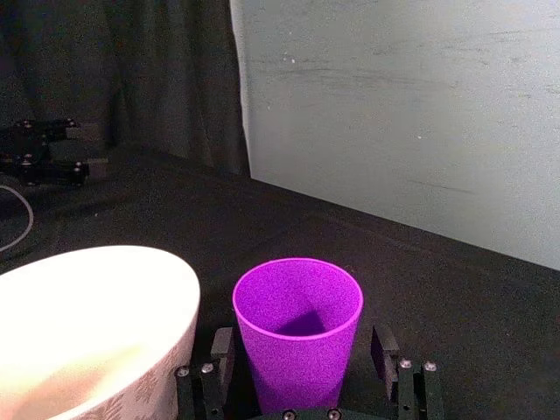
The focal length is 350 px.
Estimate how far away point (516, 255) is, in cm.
62.0
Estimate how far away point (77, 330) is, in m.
0.226
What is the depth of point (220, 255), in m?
0.372
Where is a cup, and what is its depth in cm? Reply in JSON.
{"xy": [296, 305], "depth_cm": 21.0}
